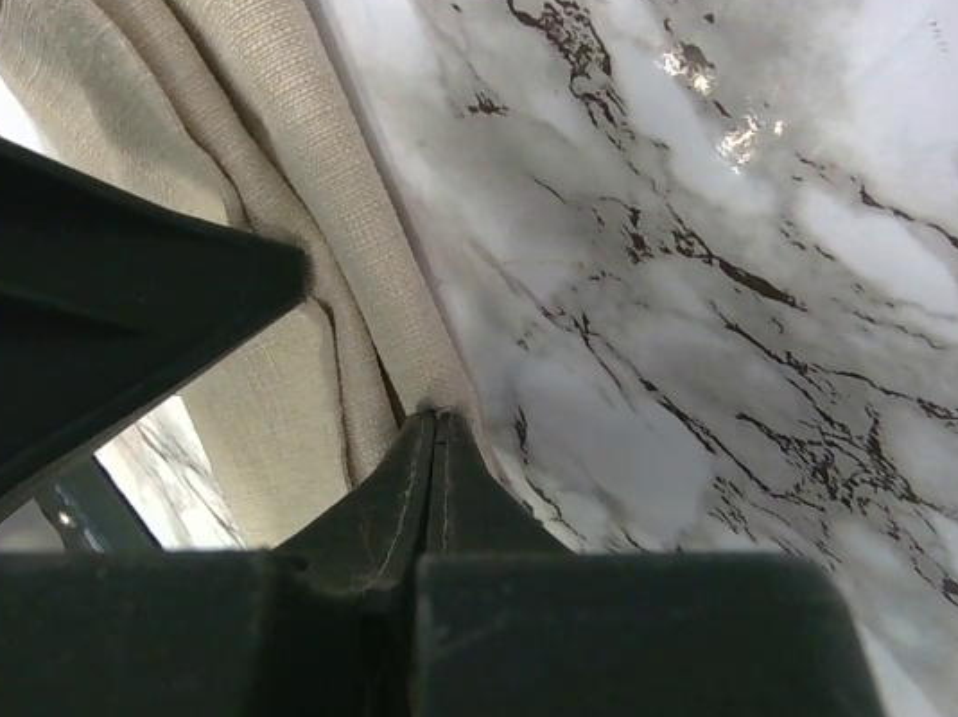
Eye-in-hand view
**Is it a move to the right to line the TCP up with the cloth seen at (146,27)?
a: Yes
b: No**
b

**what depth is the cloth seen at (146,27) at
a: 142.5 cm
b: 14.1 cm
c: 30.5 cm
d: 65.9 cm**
b

